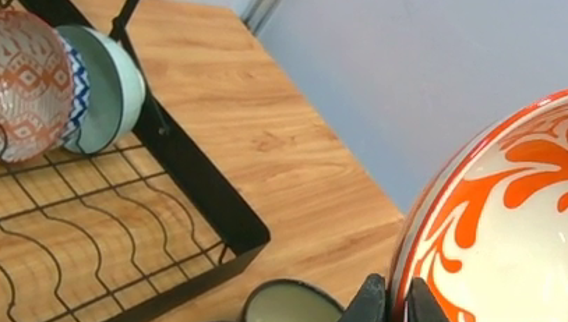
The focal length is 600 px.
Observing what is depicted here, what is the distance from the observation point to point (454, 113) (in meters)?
0.855

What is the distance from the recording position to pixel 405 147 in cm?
90.8

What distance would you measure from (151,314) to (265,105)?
0.444 metres

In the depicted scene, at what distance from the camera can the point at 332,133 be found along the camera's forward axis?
924 mm

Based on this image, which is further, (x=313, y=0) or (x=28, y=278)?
(x=313, y=0)

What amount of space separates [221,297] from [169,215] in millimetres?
91

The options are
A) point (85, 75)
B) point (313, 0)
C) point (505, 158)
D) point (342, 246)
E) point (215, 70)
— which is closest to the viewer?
point (505, 158)

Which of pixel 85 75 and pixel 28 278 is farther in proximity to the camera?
pixel 85 75

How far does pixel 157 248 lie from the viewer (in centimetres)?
55.3

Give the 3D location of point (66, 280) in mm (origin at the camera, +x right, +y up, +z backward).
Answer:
(-162, -92, -487)

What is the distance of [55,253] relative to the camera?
0.500 metres

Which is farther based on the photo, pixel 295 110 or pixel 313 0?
pixel 313 0

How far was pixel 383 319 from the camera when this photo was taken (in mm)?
115

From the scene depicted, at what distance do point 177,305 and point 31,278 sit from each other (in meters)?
0.109

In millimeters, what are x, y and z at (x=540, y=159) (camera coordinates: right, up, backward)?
(69, 1, -154)

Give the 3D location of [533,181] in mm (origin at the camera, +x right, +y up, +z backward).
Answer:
(68, -5, -156)

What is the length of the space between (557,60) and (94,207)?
587 millimetres

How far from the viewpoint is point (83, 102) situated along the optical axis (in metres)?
0.513

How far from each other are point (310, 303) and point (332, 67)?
520mm

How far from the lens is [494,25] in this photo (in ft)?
2.657

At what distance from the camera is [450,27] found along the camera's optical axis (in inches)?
33.46

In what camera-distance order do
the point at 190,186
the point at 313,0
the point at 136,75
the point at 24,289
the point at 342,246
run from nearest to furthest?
the point at 24,289 → the point at 136,75 → the point at 190,186 → the point at 342,246 → the point at 313,0

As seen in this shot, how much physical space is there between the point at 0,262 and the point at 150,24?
453 millimetres
